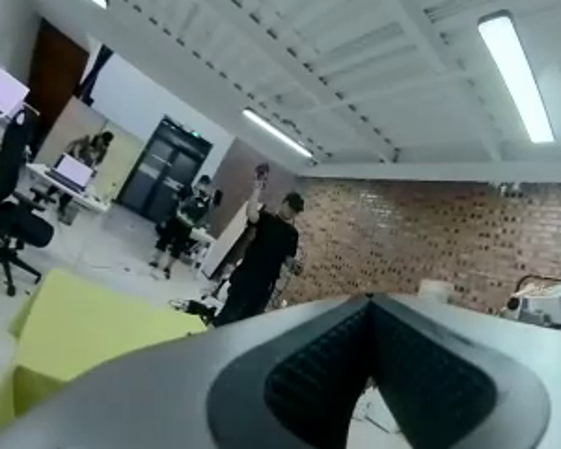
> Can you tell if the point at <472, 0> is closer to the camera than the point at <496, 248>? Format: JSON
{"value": true}
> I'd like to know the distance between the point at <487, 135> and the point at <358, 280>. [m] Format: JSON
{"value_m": 2.16}
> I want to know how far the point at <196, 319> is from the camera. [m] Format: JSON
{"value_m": 1.27}
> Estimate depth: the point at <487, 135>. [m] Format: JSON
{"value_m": 2.00}
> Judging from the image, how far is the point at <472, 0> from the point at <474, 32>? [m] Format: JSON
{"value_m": 0.26}
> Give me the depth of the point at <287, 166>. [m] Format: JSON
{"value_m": 5.20}
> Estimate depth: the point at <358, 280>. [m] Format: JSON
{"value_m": 3.29}
